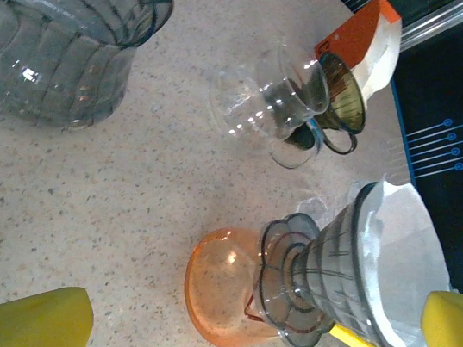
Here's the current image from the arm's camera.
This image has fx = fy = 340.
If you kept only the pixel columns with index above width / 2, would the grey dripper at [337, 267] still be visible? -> Yes.
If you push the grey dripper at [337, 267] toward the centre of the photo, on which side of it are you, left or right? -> Right.
